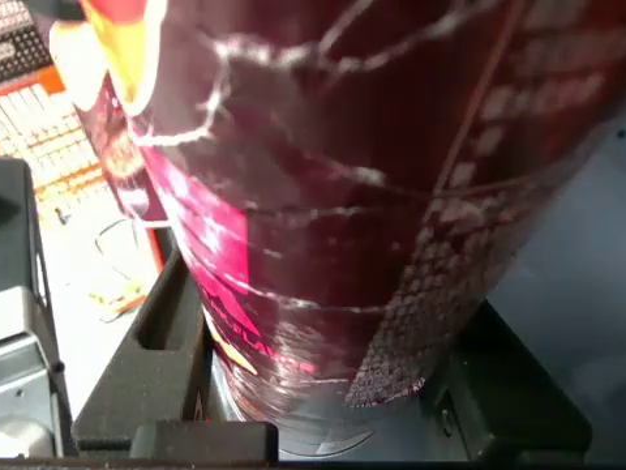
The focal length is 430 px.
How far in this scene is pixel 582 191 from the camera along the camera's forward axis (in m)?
0.255

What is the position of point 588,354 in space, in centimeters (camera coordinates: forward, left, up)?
(20.5, -12.6, -5.5)

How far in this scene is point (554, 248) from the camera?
0.779 feet

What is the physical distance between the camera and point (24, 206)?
1.458 feet

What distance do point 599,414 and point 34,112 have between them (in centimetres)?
80.7

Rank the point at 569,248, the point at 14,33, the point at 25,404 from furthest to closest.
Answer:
the point at 14,33
the point at 25,404
the point at 569,248

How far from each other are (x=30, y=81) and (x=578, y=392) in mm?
767

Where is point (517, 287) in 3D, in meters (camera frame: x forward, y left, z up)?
(0.226, -0.104, -0.027)

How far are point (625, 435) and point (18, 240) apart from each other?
49.4cm

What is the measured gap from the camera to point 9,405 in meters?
0.340

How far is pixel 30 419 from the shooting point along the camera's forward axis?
0.332 metres

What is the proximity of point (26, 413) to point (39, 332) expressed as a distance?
70 mm

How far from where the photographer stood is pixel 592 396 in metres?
0.195

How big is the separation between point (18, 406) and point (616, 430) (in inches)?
16.09

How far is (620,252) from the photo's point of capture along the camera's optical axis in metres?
0.232

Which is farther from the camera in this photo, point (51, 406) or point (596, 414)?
point (51, 406)

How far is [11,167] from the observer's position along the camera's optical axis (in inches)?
18.59

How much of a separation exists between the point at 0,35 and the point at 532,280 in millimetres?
716

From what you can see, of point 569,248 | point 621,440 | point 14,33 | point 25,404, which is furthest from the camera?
point 14,33

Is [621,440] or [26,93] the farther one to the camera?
[26,93]

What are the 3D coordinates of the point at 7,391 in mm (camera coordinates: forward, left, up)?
(348, 265, -136)

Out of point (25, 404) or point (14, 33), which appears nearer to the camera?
point (25, 404)

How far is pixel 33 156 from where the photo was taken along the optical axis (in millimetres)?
732
